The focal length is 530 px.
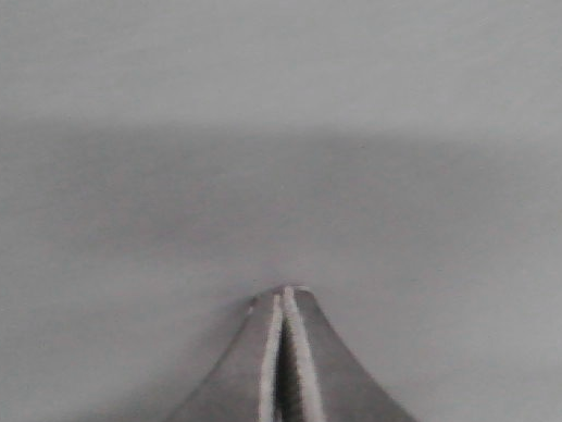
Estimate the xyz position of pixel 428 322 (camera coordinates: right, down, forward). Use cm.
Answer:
(3.4, 2.5, 12.3)

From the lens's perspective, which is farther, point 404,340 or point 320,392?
point 404,340

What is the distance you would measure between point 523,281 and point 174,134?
0.09 meters

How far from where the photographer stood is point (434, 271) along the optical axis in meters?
0.12

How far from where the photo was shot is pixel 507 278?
127 mm

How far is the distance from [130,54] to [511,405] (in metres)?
0.12

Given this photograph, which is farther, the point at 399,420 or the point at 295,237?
the point at 295,237

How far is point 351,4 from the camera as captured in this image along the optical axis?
10.7 cm

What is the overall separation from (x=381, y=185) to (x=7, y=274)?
0.08 meters

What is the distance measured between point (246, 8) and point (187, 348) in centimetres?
7.0

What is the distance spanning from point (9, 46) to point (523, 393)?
5.34 inches

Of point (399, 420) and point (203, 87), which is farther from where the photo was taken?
point (203, 87)

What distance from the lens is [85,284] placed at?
0.11m

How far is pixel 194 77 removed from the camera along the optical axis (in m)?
0.10

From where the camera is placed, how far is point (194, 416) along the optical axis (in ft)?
0.23

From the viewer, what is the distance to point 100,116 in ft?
0.33

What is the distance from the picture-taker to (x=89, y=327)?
0.349 feet

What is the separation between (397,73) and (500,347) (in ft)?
0.23

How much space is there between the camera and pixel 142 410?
0.11 m

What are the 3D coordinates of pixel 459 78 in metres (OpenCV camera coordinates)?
(0.039, -0.029, 0.116)

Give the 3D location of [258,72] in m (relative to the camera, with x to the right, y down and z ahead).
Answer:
(-0.005, -0.028, 0.106)
